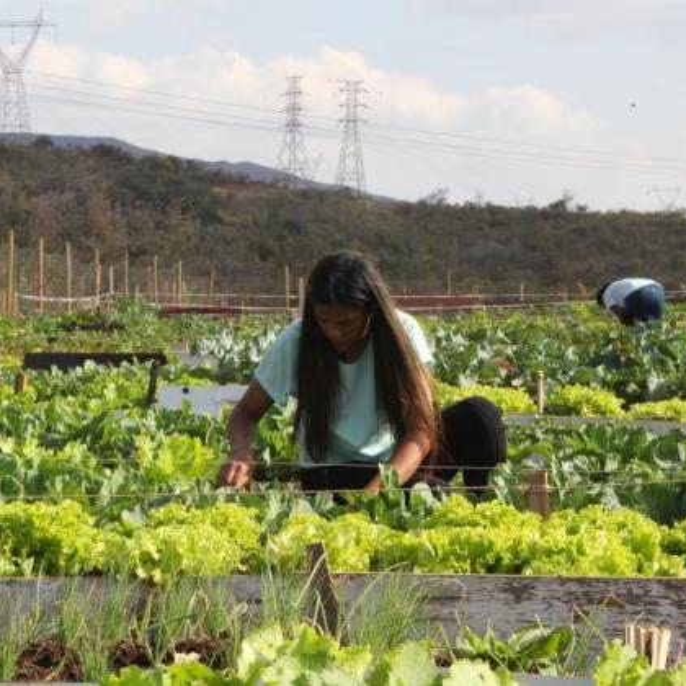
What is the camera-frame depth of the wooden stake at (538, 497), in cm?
569.9
